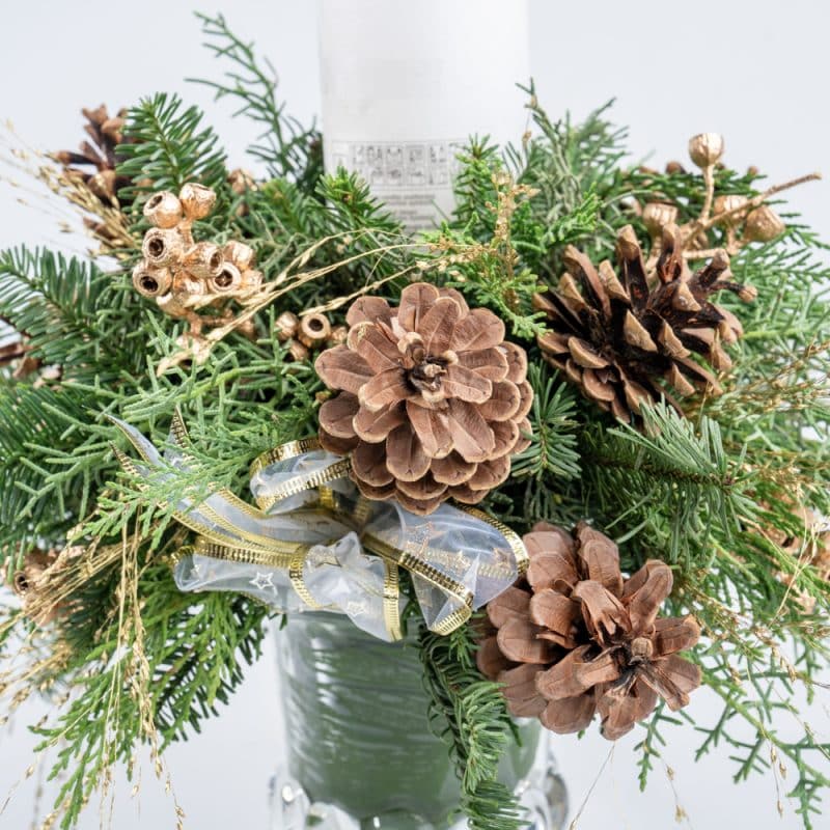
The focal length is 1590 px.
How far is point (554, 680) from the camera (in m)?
0.48
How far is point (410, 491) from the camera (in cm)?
47.7
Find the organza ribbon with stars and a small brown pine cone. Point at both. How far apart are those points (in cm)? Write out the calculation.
Organza ribbon with stars: at (331, 541), depth ~ 53.6 cm
Small brown pine cone: at (425, 398), depth ~ 46.6 cm
Difference in the image plane ~ 5.7 cm
Depth difference = 53.6 - 46.6 = 7.0 cm
Total distance = sqrt(difference in the image plane**2 + depth difference**2) = sqrt(5.7**2 + 7.0**2) = 9.0 cm
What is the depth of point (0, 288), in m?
0.54
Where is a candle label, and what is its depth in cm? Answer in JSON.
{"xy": [404, 175], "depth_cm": 55.6}
